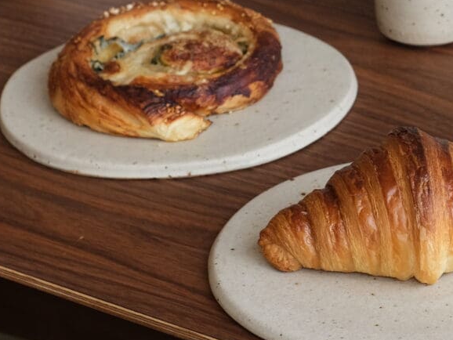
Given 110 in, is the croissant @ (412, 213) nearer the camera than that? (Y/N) Y.
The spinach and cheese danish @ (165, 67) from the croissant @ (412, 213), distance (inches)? 10.3 in.
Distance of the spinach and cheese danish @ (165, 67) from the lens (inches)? 54.2 in.
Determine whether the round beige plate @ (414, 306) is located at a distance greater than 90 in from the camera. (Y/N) N.
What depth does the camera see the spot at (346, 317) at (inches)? 46.0 in.
